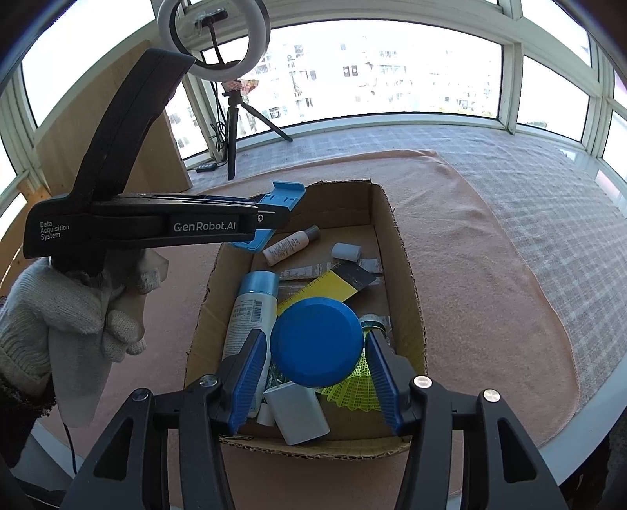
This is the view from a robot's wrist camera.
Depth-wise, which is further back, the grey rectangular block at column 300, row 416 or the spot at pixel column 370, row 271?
the spot at pixel column 370, row 271
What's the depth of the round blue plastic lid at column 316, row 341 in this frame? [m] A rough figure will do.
0.11 metres
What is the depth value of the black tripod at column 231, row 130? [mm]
422 millimetres
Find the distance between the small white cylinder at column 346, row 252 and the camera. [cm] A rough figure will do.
26 centimetres
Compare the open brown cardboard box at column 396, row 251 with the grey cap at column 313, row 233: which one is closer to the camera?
the open brown cardboard box
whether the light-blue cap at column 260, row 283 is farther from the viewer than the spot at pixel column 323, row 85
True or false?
false
